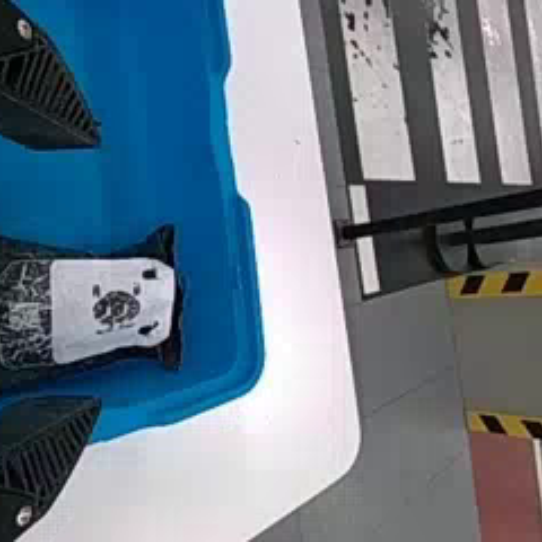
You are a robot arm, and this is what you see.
position of the white label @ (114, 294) wrt camera, x right, y down, z forward, units millimeters?
(-84, 14, 261)

